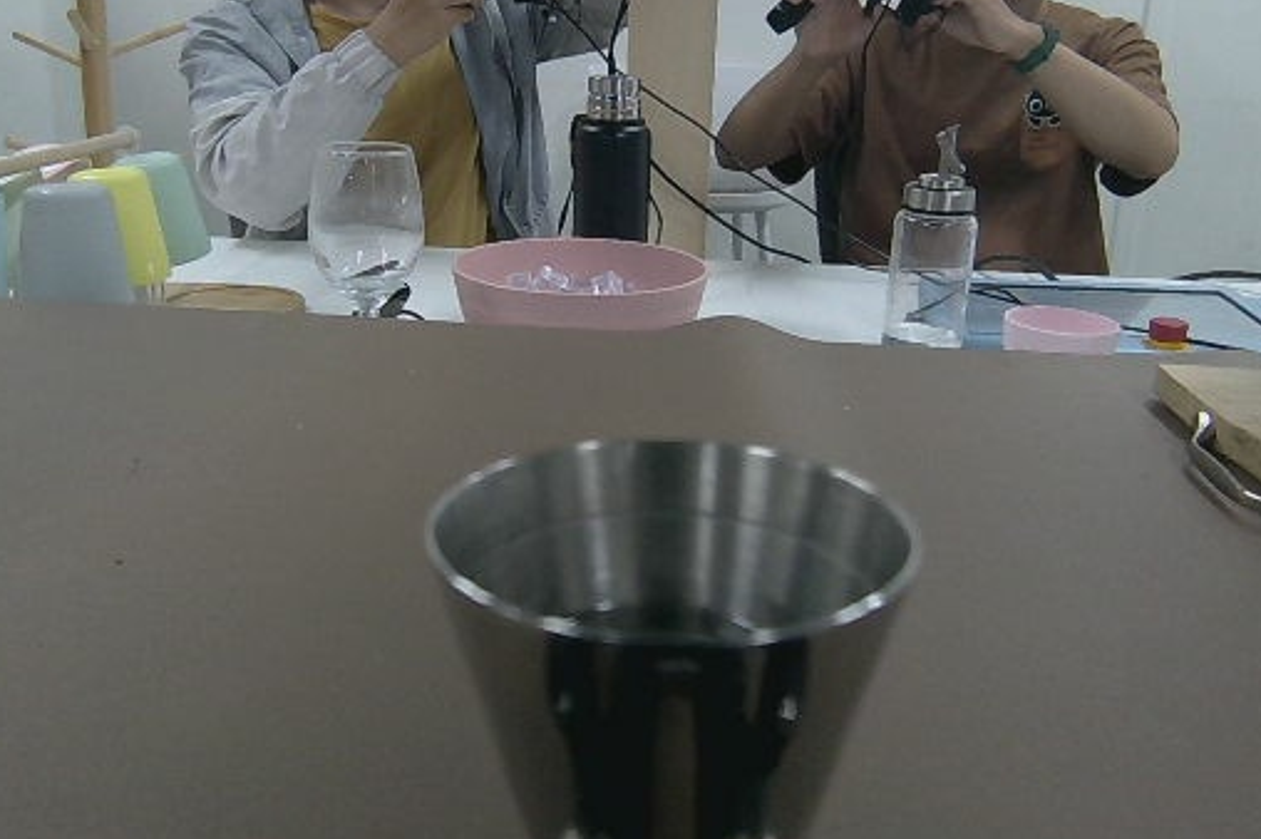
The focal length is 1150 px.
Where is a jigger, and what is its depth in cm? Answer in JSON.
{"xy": [671, 606], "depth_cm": 19.0}
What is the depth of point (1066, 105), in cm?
139.1
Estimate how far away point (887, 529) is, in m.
0.18
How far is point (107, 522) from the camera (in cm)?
42.4
